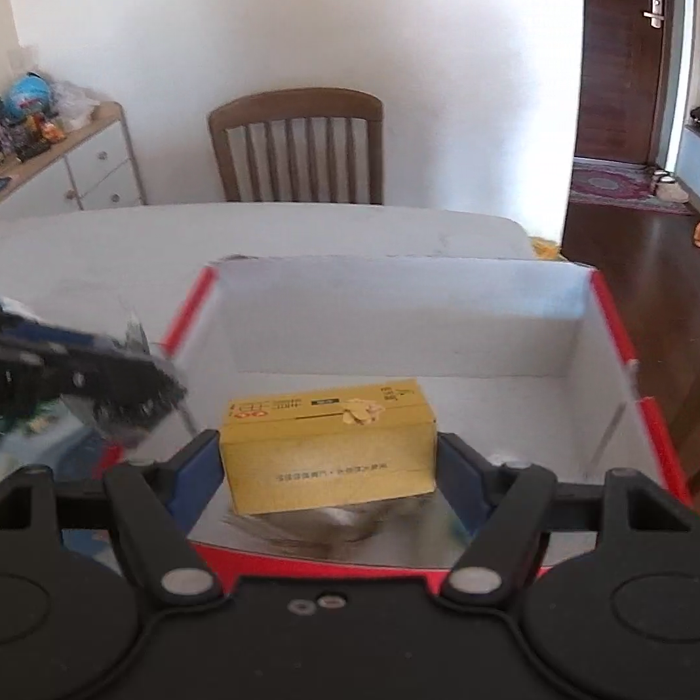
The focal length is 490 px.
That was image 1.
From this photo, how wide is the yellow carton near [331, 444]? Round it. 4cm
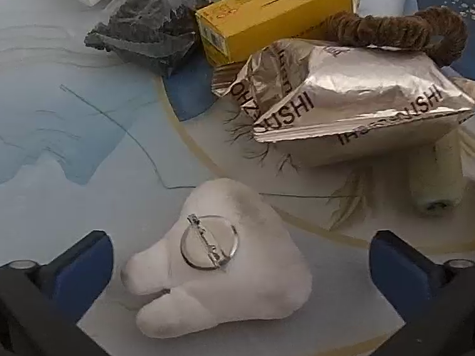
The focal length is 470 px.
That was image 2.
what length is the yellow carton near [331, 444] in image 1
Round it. 6cm
